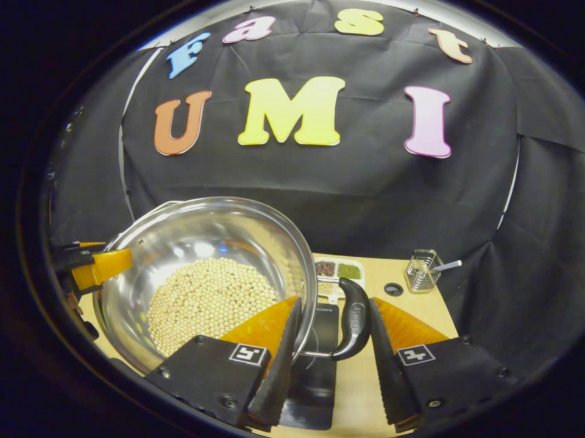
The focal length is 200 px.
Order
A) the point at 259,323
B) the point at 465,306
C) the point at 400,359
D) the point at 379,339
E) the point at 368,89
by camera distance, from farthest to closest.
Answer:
the point at 465,306 > the point at 368,89 > the point at 259,323 > the point at 379,339 > the point at 400,359

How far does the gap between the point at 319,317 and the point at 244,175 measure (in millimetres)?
579

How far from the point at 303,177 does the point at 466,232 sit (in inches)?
27.21

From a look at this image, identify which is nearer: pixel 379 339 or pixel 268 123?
pixel 379 339

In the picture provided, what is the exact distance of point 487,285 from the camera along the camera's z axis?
46.8 cm

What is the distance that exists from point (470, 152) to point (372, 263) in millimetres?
580

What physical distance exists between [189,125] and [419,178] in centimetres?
89.3

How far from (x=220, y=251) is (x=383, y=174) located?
554mm

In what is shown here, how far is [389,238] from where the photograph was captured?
0.670m

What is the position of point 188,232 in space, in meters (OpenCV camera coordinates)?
(-0.153, 0.021, 0.254)

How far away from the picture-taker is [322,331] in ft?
1.017

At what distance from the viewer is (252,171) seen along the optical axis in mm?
680

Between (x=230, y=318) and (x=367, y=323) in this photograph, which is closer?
(x=367, y=323)

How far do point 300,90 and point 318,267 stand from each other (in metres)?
0.661

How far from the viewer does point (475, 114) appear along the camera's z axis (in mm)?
353

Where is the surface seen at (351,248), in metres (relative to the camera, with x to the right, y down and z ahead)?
(0.227, 0.132, 0.731)

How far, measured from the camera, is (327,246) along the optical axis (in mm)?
752

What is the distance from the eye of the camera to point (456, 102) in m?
0.362

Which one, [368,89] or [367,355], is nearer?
[367,355]

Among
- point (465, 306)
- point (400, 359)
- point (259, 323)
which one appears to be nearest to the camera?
point (400, 359)

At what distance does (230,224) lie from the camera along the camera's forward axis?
25.0 cm

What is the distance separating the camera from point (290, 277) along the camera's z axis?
190mm

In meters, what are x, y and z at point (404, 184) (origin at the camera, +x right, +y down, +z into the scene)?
(0.368, -0.138, 0.568)
